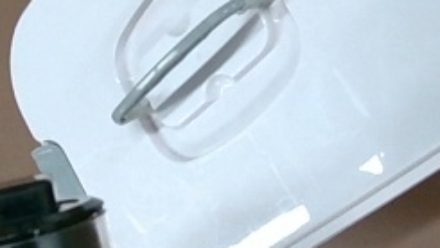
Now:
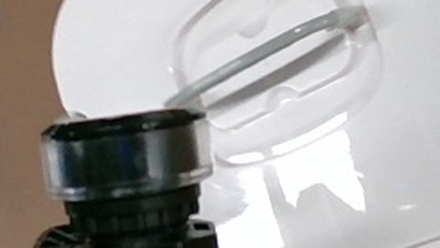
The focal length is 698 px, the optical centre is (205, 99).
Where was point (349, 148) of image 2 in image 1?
[287, 119]
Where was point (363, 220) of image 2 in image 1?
[313, 184]
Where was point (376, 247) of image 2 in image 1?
[330, 207]
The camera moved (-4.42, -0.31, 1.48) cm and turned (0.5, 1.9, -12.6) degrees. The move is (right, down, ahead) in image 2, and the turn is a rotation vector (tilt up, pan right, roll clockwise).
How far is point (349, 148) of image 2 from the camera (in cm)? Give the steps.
Match in image 1: (287, 119)
Lens distortion: small
Corrected for the turn = (287, 119) rotated by (-0.5, -1.9, 12.6) degrees = (257, 140)
Parallax in x = 257 - 349 = -92 px
Pixels from centre = 257 - 205 = 52 px
Depth = (focal length × move right - pixels from centre × move ahead) / parallax = (698 × (-4.42) - 52 × 1.48) / (-92) = (-3085.16 - 76.96) / (-92) = -3162.12 / (-92) = 34.4 cm
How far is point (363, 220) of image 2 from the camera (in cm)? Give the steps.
Match in image 1: (313, 184)
Lens distortion: small
Corrected for the turn = (313, 184) rotated by (-0.5, -1.9, 12.6) degrees = (268, 209)
Parallax in x = 268 - 363 = -95 px
Pixels from centre = 268 - 205 = 63 px
Depth = (focal length × move right - pixels from centre × move ahead) / parallax = (698 × (-4.42) - 63 × 1.48) / (-95) = (-3085.16 - 93.24) / (-95) = -3178.4 / (-95) = 33.5 cm
